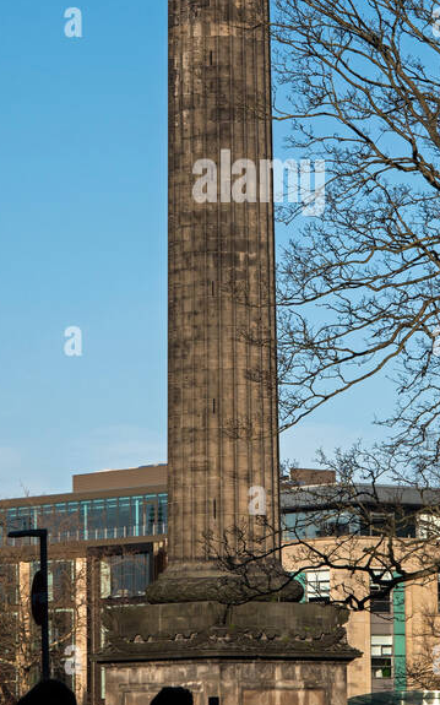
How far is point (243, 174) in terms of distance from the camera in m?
43.8

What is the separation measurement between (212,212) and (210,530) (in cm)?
607

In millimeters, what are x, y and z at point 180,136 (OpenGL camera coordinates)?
(-764, 4192, -43583)

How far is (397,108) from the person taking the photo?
34.1m

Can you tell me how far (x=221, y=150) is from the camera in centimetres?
4333

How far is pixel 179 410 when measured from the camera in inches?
1716

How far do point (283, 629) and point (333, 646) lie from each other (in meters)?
1.09

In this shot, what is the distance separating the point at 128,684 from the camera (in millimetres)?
42586

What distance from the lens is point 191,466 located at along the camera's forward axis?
43303 millimetres

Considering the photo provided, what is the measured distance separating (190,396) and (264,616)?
177 inches

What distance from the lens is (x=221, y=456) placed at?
141 feet

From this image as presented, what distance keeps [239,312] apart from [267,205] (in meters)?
2.33

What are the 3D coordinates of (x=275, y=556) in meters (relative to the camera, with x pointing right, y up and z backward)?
(1.08, -3.96, -44.02)

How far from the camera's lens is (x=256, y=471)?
142ft

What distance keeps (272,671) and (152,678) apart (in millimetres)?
2241

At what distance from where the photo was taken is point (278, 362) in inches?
1553

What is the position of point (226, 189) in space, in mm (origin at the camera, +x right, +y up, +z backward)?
(118, 3154, -43432)

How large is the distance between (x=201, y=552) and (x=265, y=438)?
8.17 feet
